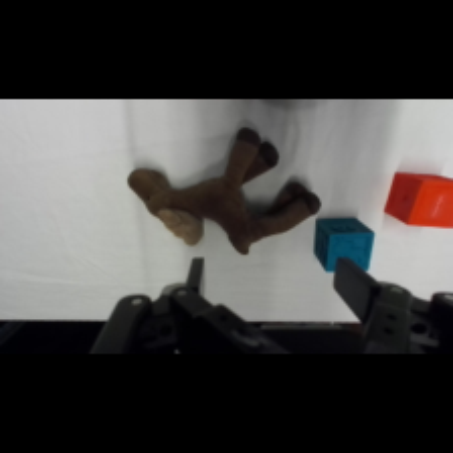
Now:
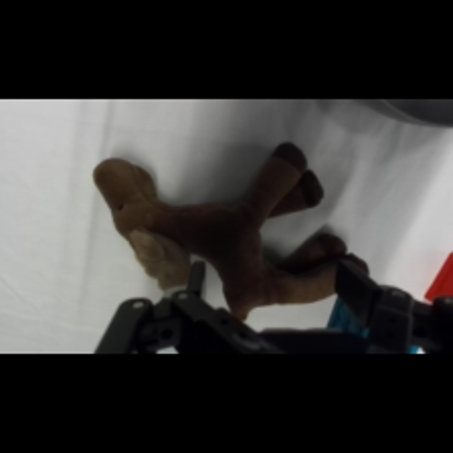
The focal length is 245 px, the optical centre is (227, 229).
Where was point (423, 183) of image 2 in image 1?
[356, 126]
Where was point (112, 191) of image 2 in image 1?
[142, 189]
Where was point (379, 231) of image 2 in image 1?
[332, 171]
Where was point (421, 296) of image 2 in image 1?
[380, 211]
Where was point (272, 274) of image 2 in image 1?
[254, 218]
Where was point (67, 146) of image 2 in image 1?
[108, 168]
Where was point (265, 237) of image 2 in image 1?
[250, 195]
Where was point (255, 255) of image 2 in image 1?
[239, 208]
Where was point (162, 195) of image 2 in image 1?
[172, 183]
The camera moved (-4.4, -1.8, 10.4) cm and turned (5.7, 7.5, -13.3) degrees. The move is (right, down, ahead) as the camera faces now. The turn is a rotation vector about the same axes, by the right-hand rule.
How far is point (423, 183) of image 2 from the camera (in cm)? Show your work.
Same point in image 1: (356, 126)
Lens distortion: small
With the camera's turn undone = (356, 126) rotated by (-5.7, -7.5, 13.3) degrees = (330, 184)
Disparity in x = 330 - 423 = -93 px
Pixels from centre = 330 - 227 = 103 px
Depth = (focal length * move right - pixels from centre * move ahead) / disparity = (245 * (-4.4) - 103 * 10.4) / (-93) = (-1078 - 1071.2) / (-93) = -2149.2 / (-93) = 23.1 cm
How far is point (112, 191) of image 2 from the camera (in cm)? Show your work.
Same point in image 1: (142, 189)
Lens distortion: small
With the camera's turn undone = (142, 189) rotated by (-5.7, -7.5, 13.3) degrees = (115, 189)
Disparity in x = 115 - 112 = 3 px, too small to triangulate
Depth by eye ~ 19.0 cm
